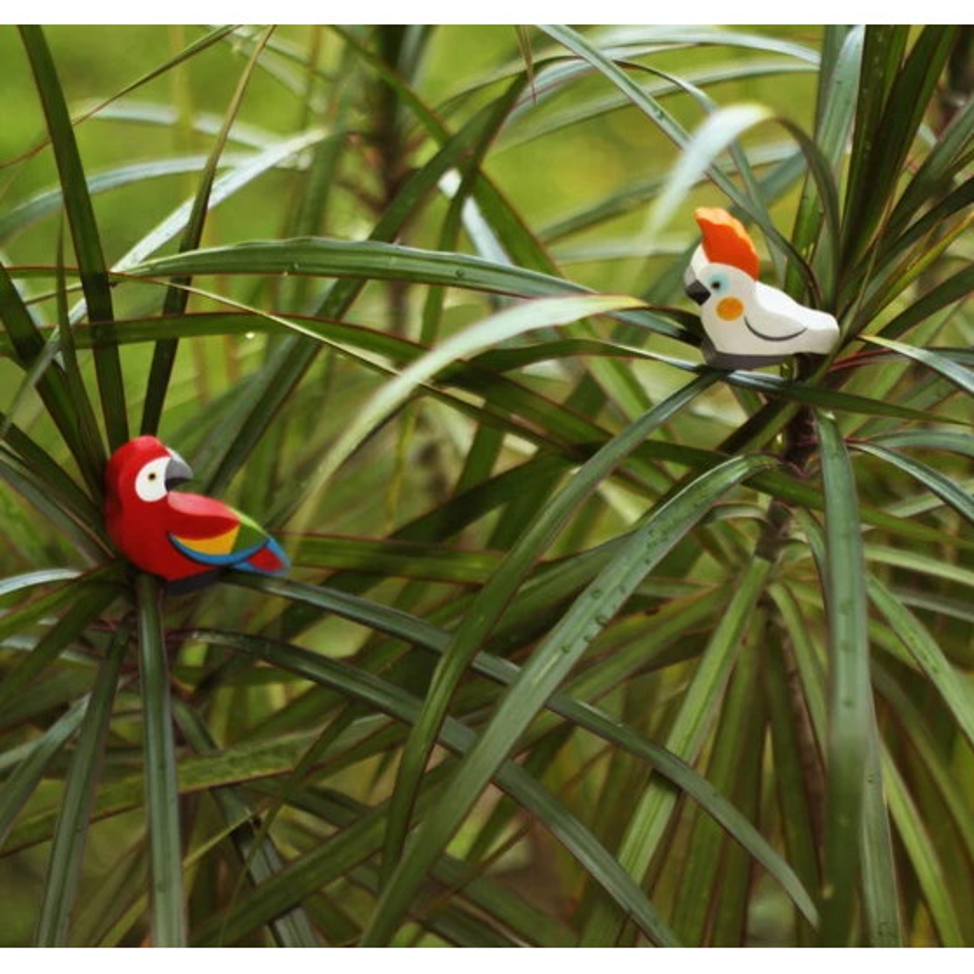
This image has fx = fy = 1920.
[request] Estimate the distance that separates the white wooden cockatoo toy at (x=747, y=302) and the red wooden parrot toy at (x=178, y=521). Use cm. Leave out the unit.
[reply] 23.6
[request] Can you tell me which is farther away, the green leaf at (x=843, y=686) or the white wooden cockatoo toy at (x=747, y=302)?
[reply] white wooden cockatoo toy
[request] How long is the red wooden parrot toy at (x=178, y=521) in reality? Use cm. Leave out the unit.
[reply] 8.1
